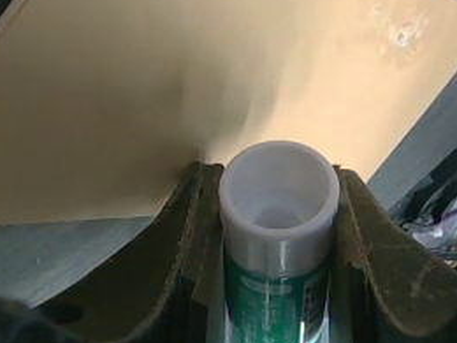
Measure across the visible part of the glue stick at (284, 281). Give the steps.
Physical size ≈ 1.8 cm
Edges: (225, 281), (327, 281)
Size in pixels = 327 − 225 = 102 px
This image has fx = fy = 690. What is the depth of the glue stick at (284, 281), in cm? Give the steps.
Depth = focal length × physical size ÷ size in pixels = 690 × 1.8 ÷ 102 = 12.2 cm
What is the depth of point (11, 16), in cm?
8.2
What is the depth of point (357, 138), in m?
0.239
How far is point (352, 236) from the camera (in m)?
0.100
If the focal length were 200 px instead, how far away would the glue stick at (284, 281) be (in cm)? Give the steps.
Depth = focal length × physical size ÷ size in pixels = 200 × 1.8 ÷ 102 = 3.5 cm
